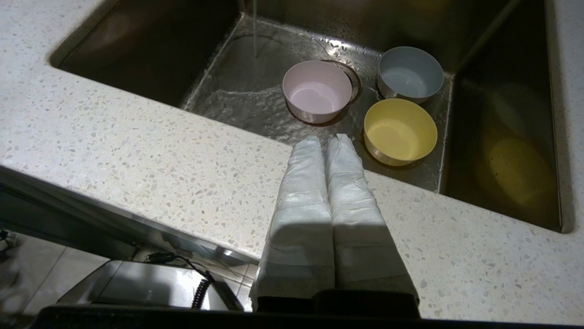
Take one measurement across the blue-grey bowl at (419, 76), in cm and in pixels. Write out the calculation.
True span: about 12.4 cm
Opposite edges: (378, 65), (443, 83)
Span in the image = sqrt((443 - 378)^2 + (83 - 65)^2) = 67 px
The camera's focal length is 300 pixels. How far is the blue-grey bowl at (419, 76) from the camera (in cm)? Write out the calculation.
Distance = focal length * true span / span in the image = 300 * 12.4 / 67 = 55.5 cm
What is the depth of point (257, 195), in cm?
23.3
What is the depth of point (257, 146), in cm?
25.5
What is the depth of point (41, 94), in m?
0.271
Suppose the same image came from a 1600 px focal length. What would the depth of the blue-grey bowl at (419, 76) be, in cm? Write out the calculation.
Distance = focal length * true span / span in the image = 1600 * 12.4 / 67 = 296.1 cm
